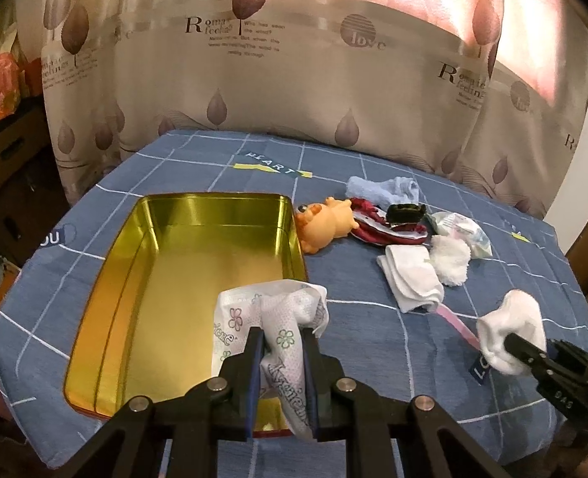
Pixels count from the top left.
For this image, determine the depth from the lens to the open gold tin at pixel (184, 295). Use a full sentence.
The depth at the open gold tin at pixel (184, 295) is 22.5 centimeters.

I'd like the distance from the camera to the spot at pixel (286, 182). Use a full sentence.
The depth of the spot at pixel (286, 182) is 41.1 centimeters.

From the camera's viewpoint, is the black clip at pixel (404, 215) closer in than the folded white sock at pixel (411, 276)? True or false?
false

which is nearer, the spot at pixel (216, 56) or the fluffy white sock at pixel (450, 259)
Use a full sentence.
In this photo, of the spot at pixel (216, 56) and the fluffy white sock at pixel (450, 259), the one closer to the camera is the fluffy white sock at pixel (450, 259).

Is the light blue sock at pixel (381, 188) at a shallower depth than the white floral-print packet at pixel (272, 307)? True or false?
false

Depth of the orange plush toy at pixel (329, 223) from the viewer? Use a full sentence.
Seen from the camera, the orange plush toy at pixel (329, 223) lies at a depth of 27.9 centimeters.

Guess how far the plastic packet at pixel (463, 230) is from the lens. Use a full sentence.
From the viewpoint of this photo, the plastic packet at pixel (463, 230) is 33.2 centimeters away.

